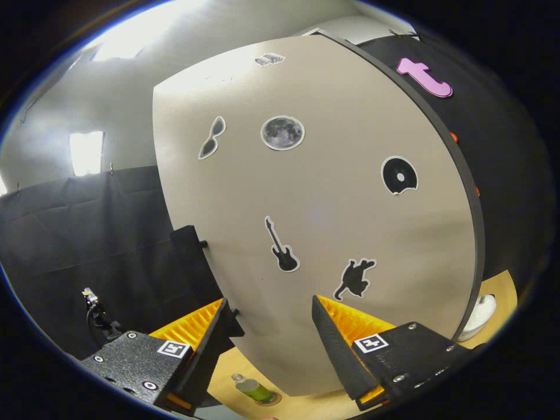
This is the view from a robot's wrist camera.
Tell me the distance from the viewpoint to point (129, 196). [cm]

75.2 centimetres.

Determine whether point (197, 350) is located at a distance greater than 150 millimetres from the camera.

Nope.

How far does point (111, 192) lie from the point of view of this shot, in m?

0.786 metres.

